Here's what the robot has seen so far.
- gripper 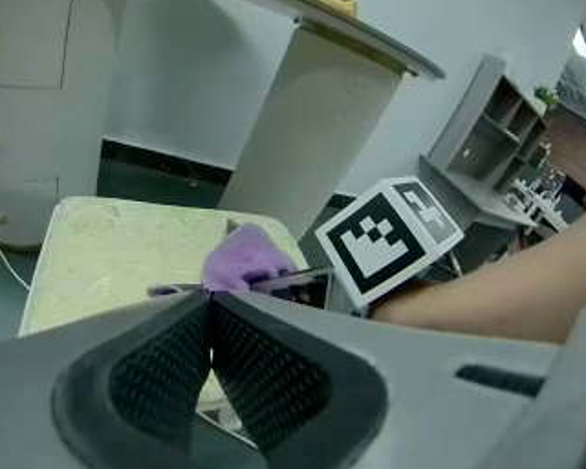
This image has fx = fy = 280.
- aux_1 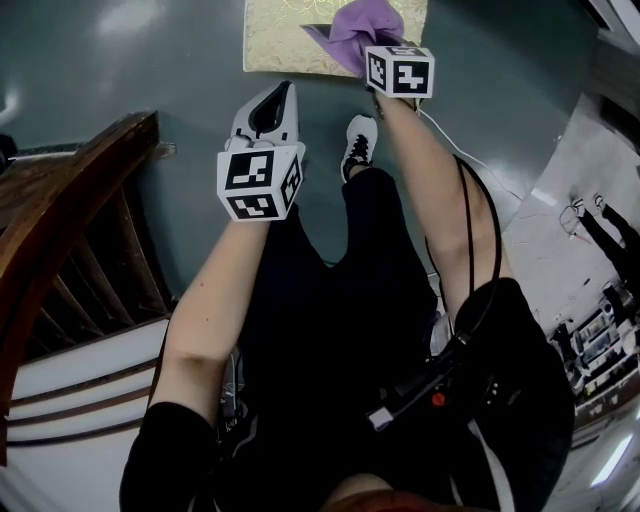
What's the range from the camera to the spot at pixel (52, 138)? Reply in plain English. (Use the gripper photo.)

Roughly 377 mm from the viewpoint.

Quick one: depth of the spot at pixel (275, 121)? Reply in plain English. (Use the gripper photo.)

Somewhere near 622 mm.

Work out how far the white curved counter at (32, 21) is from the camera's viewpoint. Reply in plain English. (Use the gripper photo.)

Roughly 203 mm.

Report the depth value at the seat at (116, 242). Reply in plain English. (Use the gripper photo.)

About 271 mm from the camera.

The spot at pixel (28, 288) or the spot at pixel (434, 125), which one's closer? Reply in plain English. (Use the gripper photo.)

It looks like the spot at pixel (28, 288) is nearer.

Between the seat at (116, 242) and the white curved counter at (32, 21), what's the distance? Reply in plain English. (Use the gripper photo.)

roughly 375 mm

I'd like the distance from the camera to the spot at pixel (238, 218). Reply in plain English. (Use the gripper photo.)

413 mm or so.

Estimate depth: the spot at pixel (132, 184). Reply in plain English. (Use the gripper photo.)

It's roughly 910 mm from the lens.

